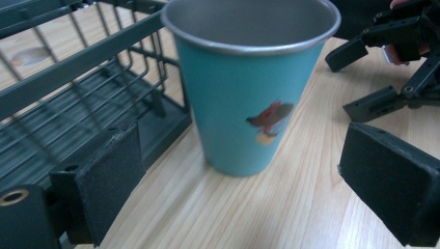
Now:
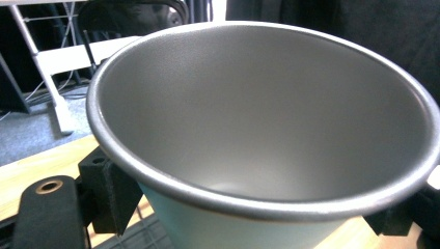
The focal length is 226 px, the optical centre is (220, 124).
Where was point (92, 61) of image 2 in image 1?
out of view
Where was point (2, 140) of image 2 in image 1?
out of view
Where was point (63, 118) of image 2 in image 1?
out of view
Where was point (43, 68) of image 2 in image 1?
out of view
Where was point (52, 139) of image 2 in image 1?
out of view
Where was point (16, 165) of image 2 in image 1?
out of view
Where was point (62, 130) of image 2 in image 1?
out of view
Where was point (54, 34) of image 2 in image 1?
out of view
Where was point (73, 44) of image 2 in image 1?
out of view
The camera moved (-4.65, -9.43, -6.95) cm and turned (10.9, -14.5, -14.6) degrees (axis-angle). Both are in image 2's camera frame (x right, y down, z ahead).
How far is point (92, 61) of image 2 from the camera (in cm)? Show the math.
Same point in image 1: out of view, so can't triangulate
Depth by eye ≈ 97.4 cm
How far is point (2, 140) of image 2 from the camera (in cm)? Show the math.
Same point in image 1: out of view, so can't triangulate
Depth by eye ≈ 134.6 cm
